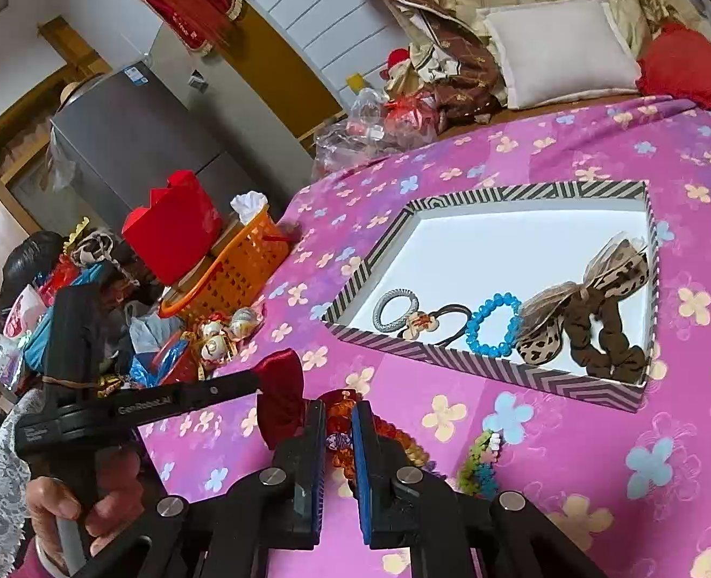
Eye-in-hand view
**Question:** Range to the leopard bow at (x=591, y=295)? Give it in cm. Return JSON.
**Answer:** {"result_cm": 20.3}

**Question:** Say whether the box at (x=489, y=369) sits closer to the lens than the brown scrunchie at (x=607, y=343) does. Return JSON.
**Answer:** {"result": false}

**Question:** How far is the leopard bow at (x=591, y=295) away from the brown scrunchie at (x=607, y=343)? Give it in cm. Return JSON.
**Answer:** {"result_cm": 4.4}

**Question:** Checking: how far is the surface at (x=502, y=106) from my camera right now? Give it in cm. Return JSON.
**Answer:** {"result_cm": 75.0}

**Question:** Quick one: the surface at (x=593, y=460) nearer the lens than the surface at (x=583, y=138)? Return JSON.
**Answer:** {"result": true}

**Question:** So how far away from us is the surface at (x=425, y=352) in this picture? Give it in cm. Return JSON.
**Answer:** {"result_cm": 27.3}

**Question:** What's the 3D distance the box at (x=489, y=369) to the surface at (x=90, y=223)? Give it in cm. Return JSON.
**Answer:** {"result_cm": 144.5}

